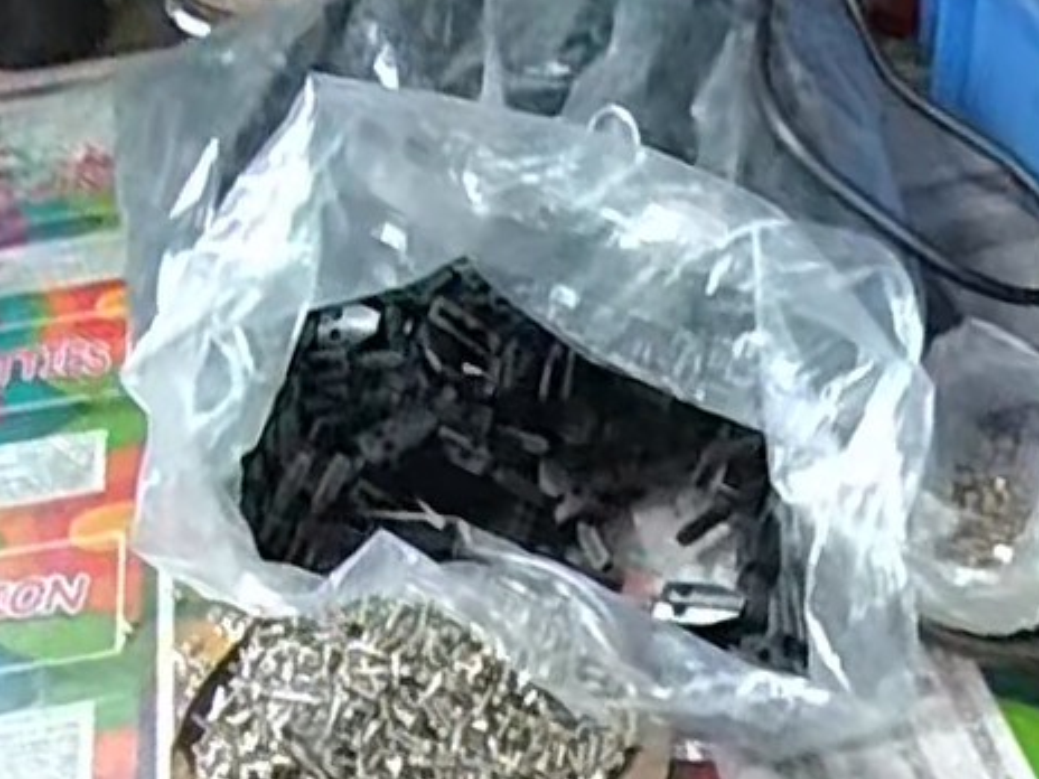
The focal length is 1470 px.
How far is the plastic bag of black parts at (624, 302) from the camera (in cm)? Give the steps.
Opposite edges: (156, 286), (914, 500)
Real span ≈ 20.5 cm
Span in the image = √((914 - 156)² + (500 - 286)²) = 788 px
Depth = focal length · real span / span in the image = 1470 · 20.5 / 788 = 38.2 cm
